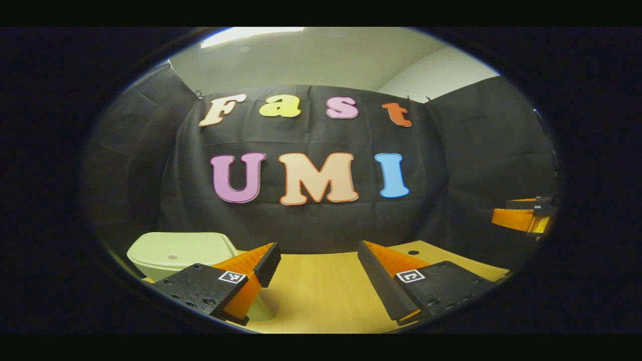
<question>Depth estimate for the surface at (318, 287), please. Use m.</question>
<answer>0.443 m</answer>
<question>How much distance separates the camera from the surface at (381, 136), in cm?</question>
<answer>78.8 cm</answer>
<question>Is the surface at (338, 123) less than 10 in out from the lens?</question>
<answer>no</answer>
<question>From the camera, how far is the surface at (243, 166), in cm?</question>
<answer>69.5 cm</answer>
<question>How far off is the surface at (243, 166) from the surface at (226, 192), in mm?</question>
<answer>168 mm</answer>
